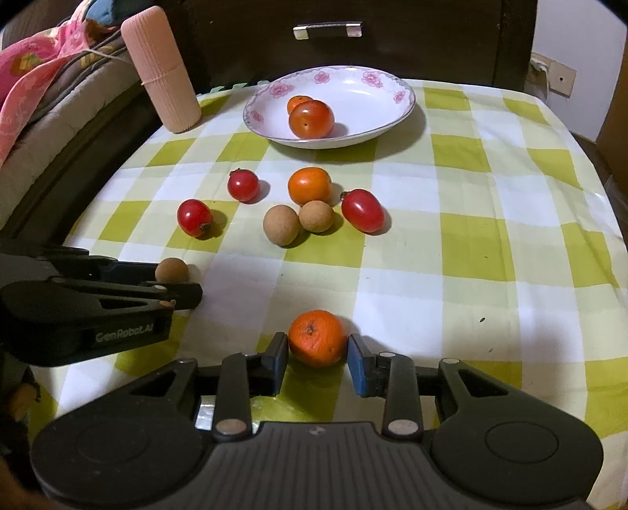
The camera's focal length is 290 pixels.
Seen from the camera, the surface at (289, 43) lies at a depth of 0.326 m.
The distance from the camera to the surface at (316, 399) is 0.157 m.
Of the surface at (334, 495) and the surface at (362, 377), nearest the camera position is the surface at (334, 495).
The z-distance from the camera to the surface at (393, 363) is 0.091 m.
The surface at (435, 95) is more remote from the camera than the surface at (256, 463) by 0.254 m.
